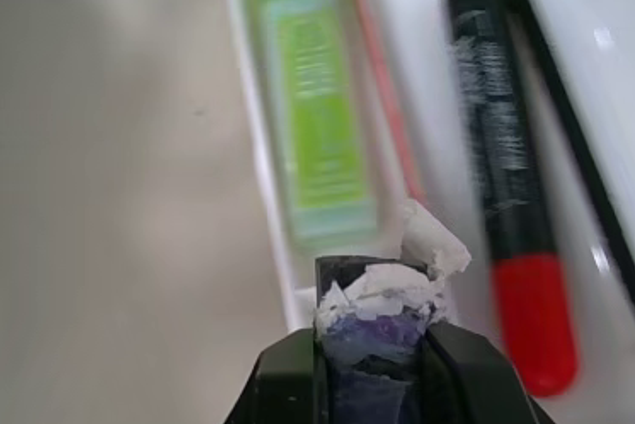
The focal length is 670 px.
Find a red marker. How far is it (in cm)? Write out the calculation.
Position in the image: (528, 273)
Edge pixels: (477, 187), (538, 176)
Size in pixels = √((538 - 477)² + (187 - 176)²) = 62 px
Real size ≈ 1.6 cm
Distance from the camera = focal length × real size / size in pixels = 670 × 1.6 / 62 = 17.3 cm
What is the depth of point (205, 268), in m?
0.202
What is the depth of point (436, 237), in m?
0.103
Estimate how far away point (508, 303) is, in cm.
17.2
